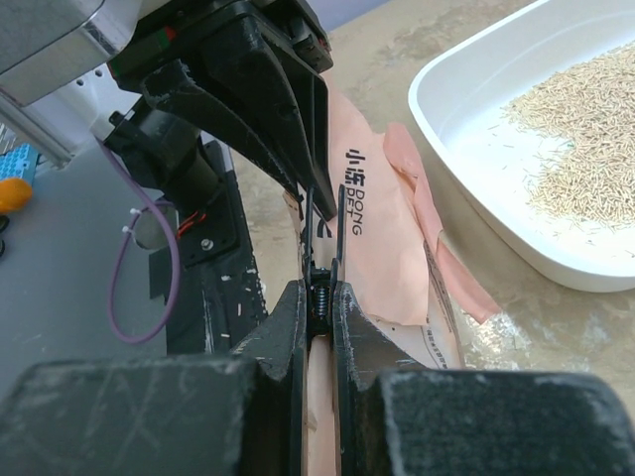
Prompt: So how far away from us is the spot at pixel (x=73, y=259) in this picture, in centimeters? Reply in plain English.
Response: The estimated depth of the spot at pixel (x=73, y=259) from the camera is 51.7cm.

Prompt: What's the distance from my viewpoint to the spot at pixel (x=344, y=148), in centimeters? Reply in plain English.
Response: The distance between the lens and the spot at pixel (x=344, y=148) is 25.0cm.

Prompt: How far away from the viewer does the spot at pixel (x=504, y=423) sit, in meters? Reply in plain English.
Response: Seen from the camera, the spot at pixel (x=504, y=423) lies at a depth of 0.031m.

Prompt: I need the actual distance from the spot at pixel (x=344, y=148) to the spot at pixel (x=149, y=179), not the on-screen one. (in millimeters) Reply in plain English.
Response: distance from the spot at pixel (x=344, y=148) to the spot at pixel (x=149, y=179) is roughly 252mm

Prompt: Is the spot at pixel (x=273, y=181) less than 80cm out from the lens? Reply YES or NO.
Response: YES

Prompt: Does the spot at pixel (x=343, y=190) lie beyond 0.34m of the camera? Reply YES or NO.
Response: NO

